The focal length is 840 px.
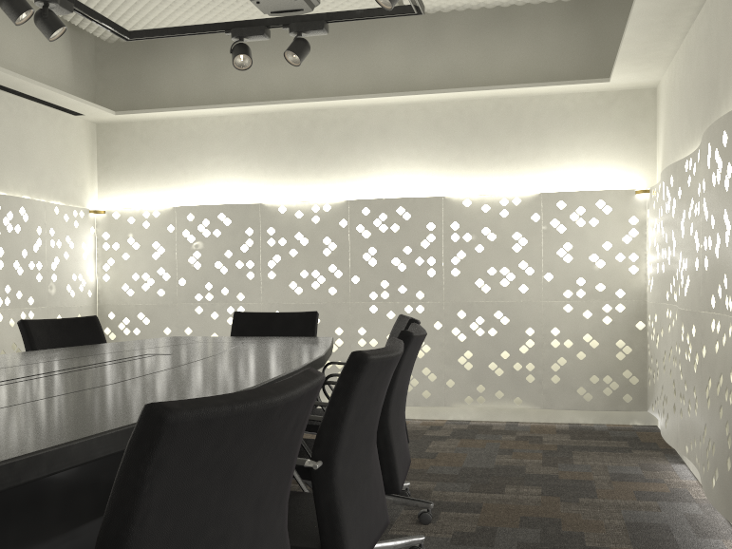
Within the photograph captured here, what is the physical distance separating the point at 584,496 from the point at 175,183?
140 inches

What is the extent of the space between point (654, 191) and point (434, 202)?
127 cm

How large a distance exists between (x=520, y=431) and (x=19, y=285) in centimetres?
307

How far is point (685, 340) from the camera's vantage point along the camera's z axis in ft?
11.6

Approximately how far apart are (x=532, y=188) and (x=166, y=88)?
2.56 meters

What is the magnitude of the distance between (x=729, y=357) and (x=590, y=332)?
228 centimetres

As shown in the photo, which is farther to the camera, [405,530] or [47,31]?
[47,31]

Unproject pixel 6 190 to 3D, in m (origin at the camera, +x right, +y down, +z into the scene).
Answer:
(-2.10, -0.49, 4.88)

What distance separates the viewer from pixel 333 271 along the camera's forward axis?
5531mm

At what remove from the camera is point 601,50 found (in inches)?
204

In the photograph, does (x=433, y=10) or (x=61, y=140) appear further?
(x=61, y=140)

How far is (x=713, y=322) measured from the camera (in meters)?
3.38

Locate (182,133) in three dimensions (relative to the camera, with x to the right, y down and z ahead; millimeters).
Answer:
(-1253, -963, 5760)

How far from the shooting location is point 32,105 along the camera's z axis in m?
5.16

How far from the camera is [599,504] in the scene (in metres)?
3.31

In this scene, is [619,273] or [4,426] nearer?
[4,426]

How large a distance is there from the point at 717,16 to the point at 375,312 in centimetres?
269

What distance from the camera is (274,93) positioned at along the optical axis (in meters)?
5.62

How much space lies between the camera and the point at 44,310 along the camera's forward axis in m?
5.12

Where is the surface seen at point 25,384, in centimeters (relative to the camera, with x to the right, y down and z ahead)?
(-80, 26, 194)

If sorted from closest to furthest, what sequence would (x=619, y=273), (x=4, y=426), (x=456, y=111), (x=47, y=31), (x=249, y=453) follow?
1. (x=249, y=453)
2. (x=4, y=426)
3. (x=47, y=31)
4. (x=619, y=273)
5. (x=456, y=111)

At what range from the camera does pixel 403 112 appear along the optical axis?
5441mm

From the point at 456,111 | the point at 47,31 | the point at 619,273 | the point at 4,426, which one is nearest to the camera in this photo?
the point at 4,426
